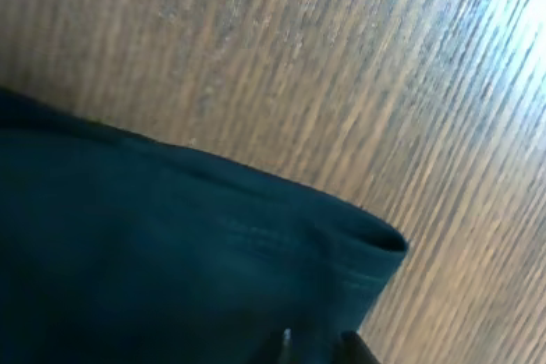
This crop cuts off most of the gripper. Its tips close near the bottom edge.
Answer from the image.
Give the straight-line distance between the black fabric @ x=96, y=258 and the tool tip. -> roughly 5.8 cm
